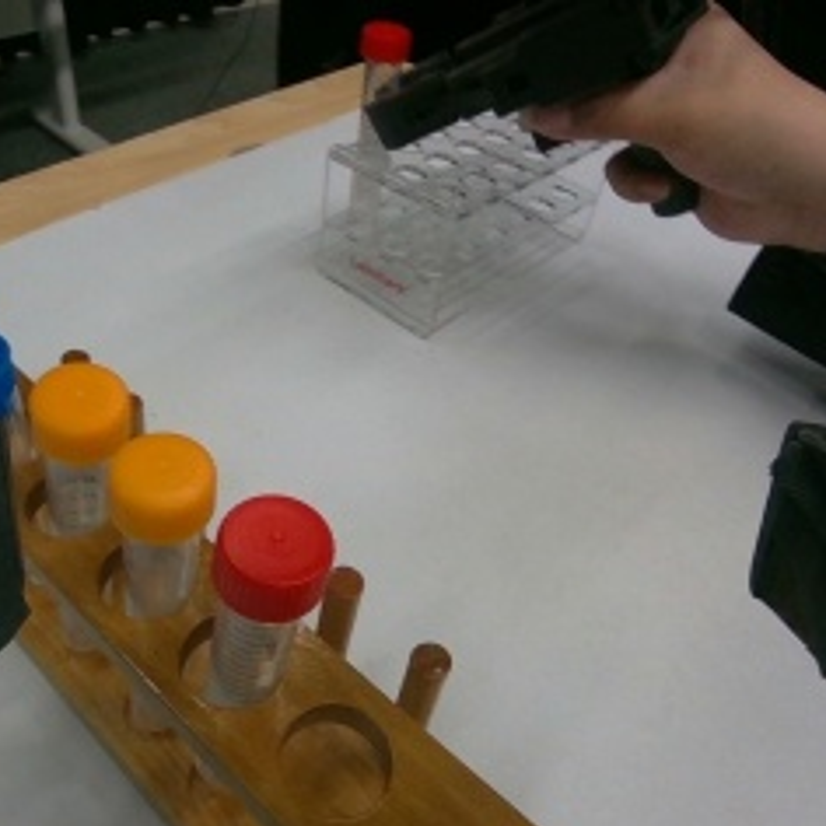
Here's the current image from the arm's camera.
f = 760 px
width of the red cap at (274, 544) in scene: 20 millimetres.
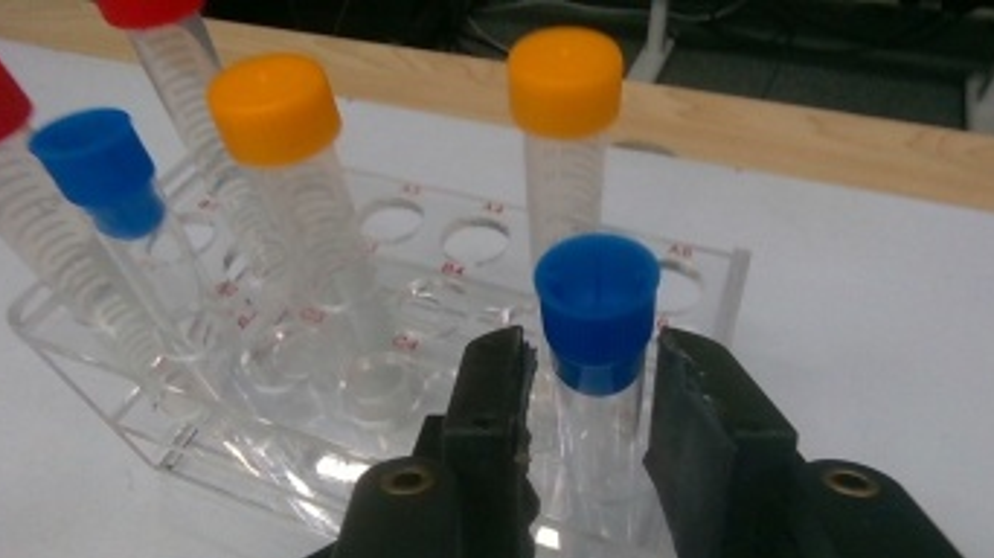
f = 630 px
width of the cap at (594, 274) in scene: 12 millimetres.
